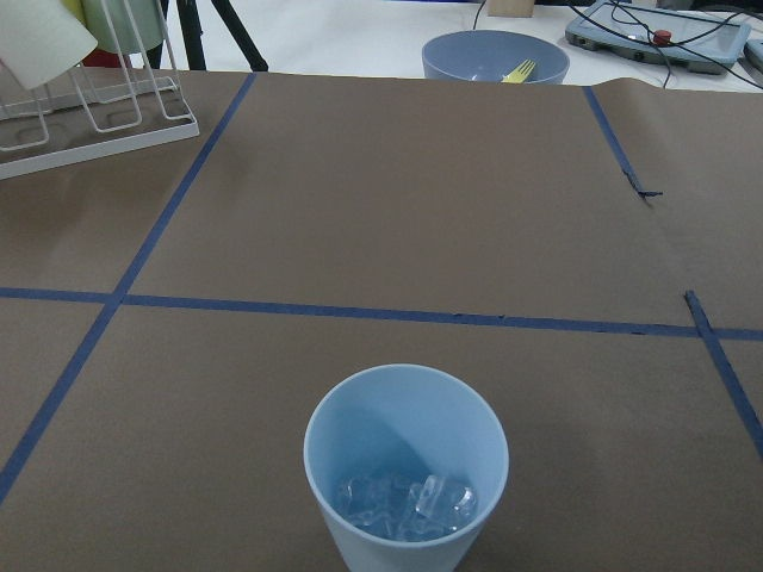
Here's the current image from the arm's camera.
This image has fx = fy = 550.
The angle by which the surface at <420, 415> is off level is 78°.
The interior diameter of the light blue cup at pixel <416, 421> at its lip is 73 millimeters.
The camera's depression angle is 43°.
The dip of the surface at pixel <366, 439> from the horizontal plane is 77°.
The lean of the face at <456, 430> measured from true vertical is 12°.
